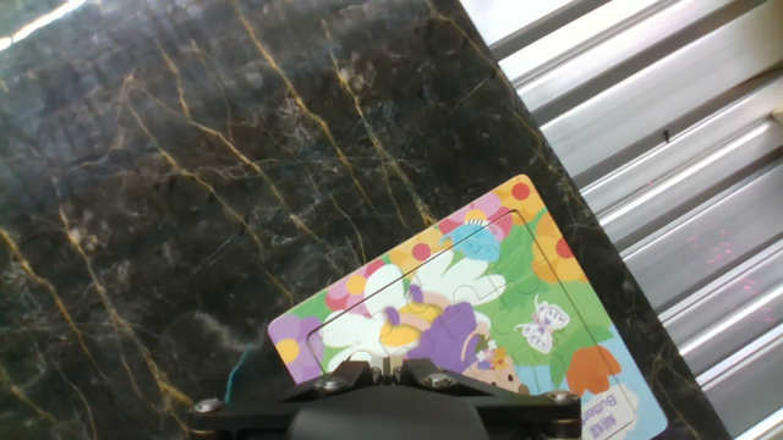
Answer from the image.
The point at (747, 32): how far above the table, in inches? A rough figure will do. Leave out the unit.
0
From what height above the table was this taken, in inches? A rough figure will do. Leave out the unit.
11
